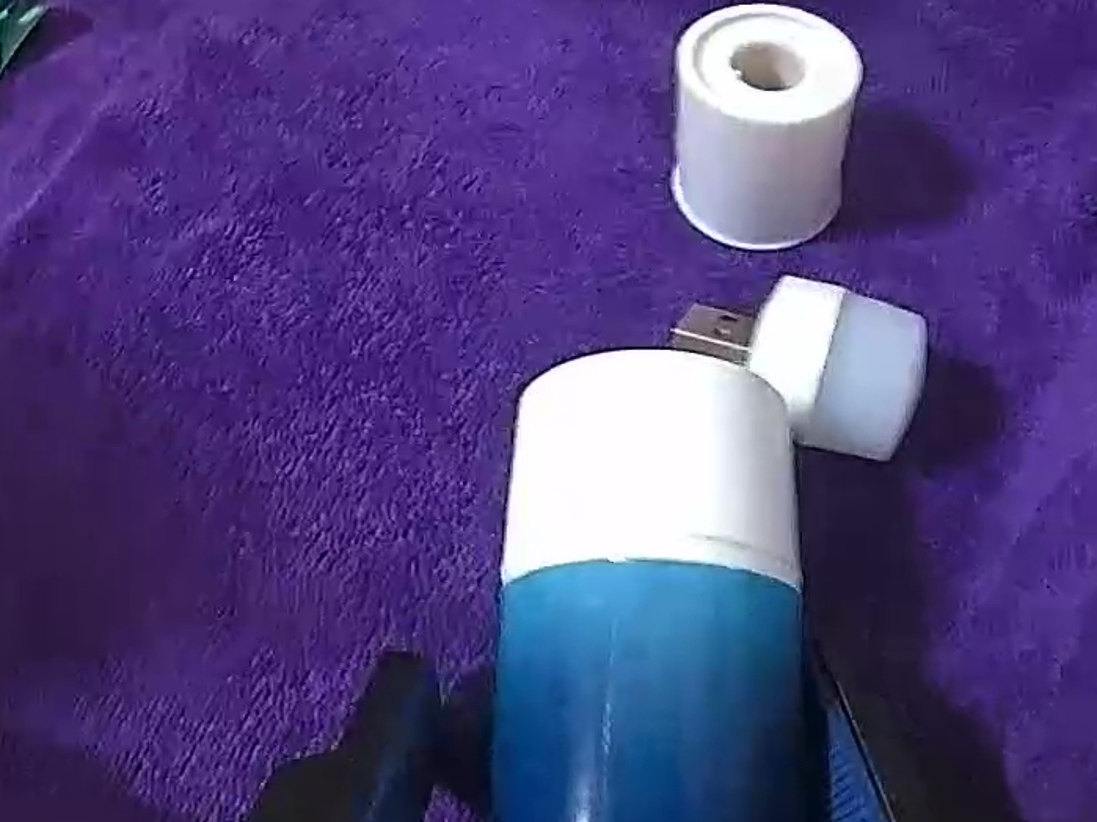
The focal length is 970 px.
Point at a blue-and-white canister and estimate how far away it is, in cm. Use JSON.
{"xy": [648, 749], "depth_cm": 9.2}
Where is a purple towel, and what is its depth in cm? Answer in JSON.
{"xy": [143, 422], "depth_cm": 15.1}
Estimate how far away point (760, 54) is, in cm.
14.4
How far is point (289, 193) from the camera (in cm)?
17.1
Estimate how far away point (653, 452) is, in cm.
10.7
